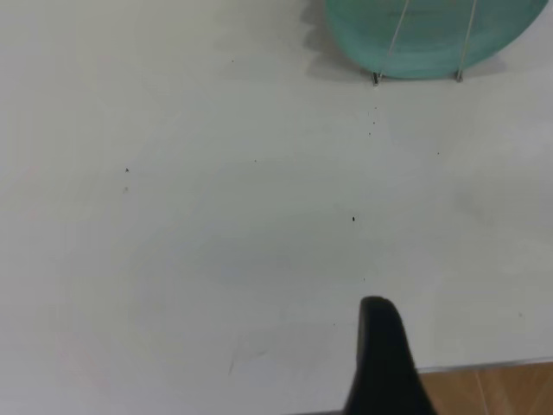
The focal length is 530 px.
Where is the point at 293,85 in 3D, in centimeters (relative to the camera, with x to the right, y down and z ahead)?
(1.1, -13.2, 54.4)

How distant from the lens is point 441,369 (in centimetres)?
41.4

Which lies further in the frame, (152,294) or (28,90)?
(28,90)

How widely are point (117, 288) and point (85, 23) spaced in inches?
12.35

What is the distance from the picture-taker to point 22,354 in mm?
426

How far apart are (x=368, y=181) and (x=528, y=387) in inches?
8.34

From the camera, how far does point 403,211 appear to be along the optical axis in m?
0.476

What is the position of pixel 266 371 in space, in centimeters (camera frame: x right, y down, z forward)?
(-1.2, 12.4, 41.6)

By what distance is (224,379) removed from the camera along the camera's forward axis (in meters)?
0.414

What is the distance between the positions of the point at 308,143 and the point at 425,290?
17.6 cm

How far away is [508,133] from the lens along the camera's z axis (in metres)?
0.511

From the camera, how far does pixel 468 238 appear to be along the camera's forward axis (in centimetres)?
46.3

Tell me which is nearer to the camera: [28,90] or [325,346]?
[325,346]

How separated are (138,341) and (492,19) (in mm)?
436

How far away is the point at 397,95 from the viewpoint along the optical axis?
53.6 cm

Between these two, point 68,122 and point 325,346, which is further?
point 68,122

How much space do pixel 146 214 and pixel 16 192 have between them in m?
0.124

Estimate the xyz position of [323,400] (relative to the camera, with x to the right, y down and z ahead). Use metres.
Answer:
(0.031, 0.142, 0.405)

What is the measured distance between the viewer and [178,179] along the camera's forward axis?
19.52 inches

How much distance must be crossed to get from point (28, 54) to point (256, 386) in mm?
422

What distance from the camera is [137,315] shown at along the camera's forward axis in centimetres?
43.8
